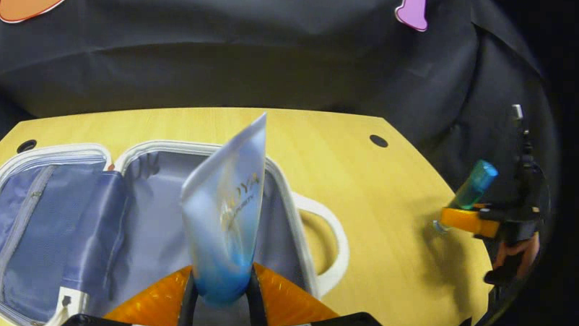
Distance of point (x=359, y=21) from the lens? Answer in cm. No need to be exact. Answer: ~41 cm
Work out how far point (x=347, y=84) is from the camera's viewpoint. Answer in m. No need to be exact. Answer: ~0.54 m
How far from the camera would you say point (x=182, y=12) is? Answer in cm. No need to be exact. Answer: ~30 cm
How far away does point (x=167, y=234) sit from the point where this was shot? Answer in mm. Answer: ~216 mm
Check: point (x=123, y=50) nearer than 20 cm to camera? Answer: no
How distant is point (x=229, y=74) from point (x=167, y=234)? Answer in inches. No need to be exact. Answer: ~15 in
